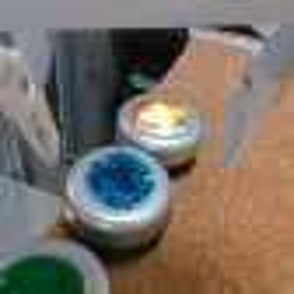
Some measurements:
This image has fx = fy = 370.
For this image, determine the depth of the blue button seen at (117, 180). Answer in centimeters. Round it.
22 centimeters
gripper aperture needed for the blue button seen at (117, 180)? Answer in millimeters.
39 millimeters
